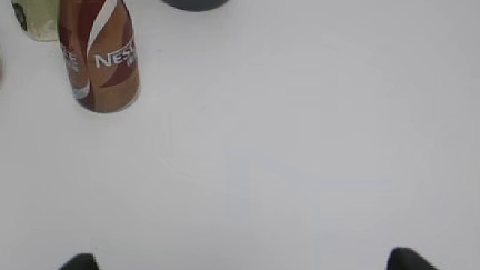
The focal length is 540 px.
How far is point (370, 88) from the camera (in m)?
0.497
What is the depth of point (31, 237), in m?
0.381
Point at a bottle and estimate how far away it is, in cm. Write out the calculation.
Position in the image: (96, 29)
Opposite edges: (57, 26), (129, 17)
Apparent span = √((129 − 57)² + (26 − 17)²) = 73 px
Actual span ≈ 5.2 cm
Distance = focal length × actual span ÷ apparent span = 540 × 5.2 ÷ 73 = 38.5 cm
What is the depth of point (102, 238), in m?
0.384
